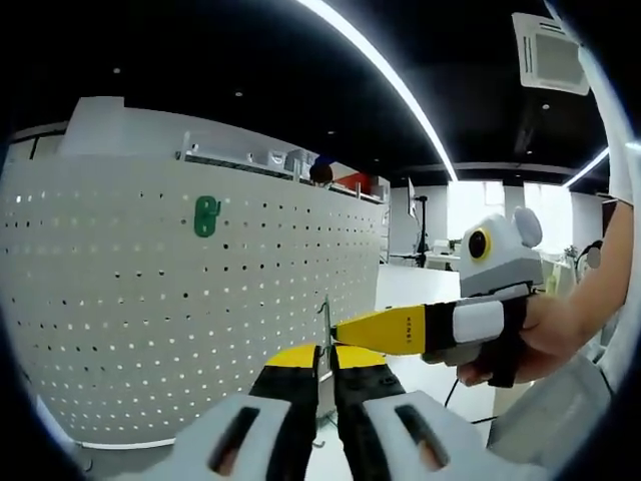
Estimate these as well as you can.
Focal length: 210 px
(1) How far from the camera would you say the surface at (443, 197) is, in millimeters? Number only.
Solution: 4990
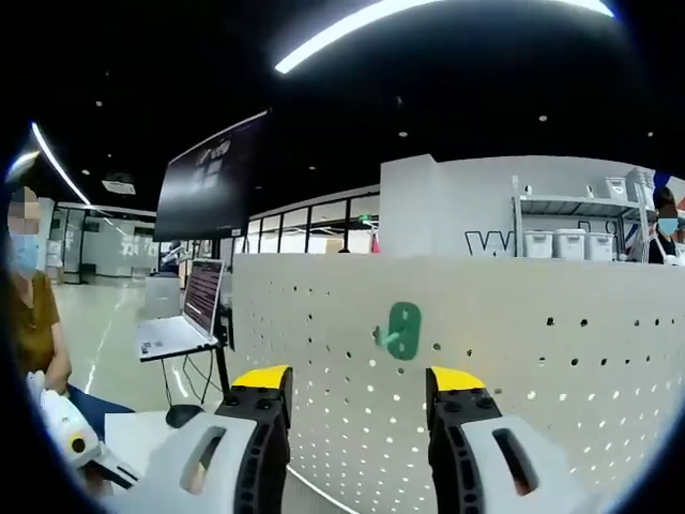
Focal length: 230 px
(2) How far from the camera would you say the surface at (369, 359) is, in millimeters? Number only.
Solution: 178
